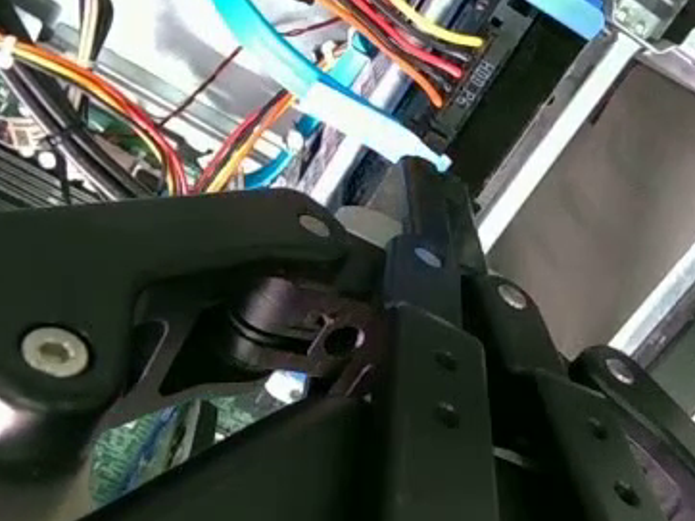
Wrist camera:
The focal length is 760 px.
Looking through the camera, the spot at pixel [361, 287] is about 11.6cm away.
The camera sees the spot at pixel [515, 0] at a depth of 16.6cm.
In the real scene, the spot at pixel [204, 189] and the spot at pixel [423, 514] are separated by 21.1cm, point to point.
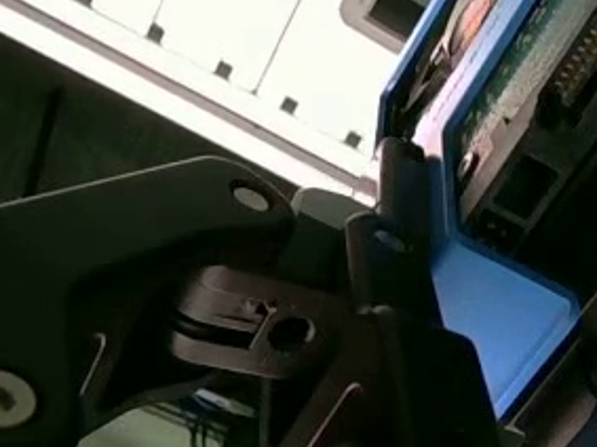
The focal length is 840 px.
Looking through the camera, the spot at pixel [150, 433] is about 148.9cm away.
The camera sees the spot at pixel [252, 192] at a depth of 11.8cm.
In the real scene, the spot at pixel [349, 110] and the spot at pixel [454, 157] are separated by 32.4cm, point to point.
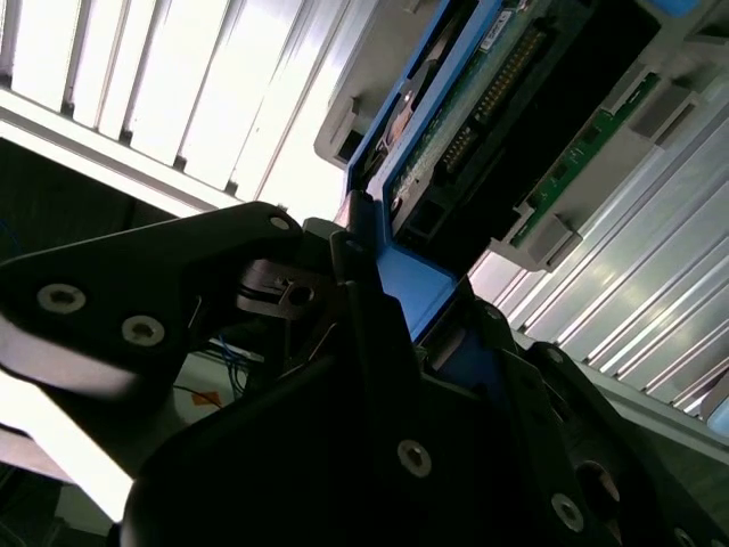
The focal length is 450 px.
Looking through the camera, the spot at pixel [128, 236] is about 8.4cm away.
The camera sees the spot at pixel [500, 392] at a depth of 9.0cm.
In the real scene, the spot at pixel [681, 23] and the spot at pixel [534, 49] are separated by 24.5cm, point to point.
